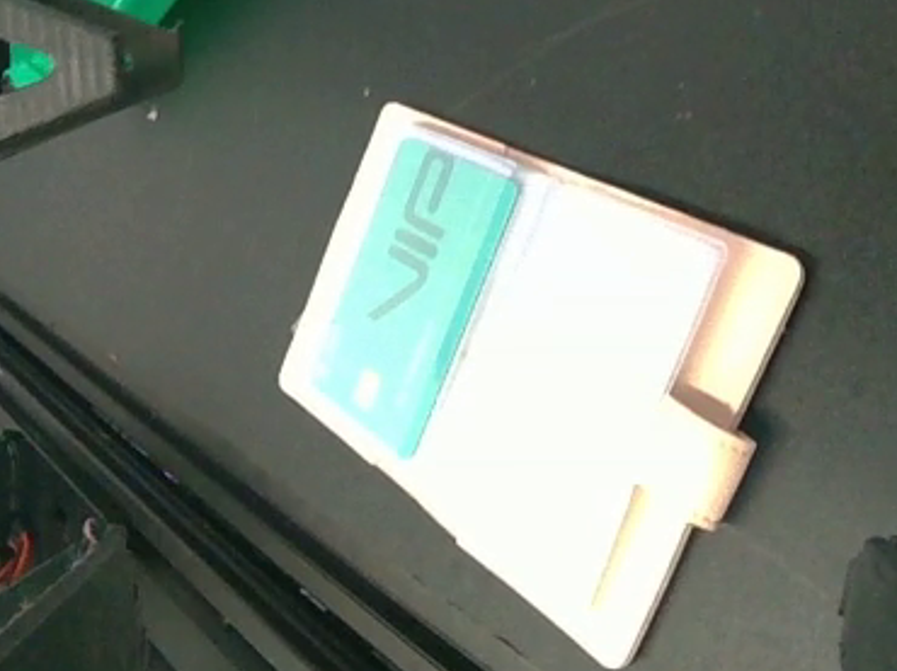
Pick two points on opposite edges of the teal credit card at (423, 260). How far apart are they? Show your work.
Actual size ≈ 8.8 cm
Opposite edges: (361, 421), (466, 153)
Size in the image = √((466 - 361)² + (421 - 153)²) = 288 px
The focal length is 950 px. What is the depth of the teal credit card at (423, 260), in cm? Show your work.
Distance = focal length · actual size / size in the image = 950 · 8.8 / 288 = 29.0 cm
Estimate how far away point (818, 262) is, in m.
0.21
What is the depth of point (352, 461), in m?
0.30
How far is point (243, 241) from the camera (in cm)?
37.2
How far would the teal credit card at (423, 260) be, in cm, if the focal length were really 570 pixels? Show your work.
Distance = focal length · actual size / size in the image = 570 · 8.8 / 288 = 17.4 cm
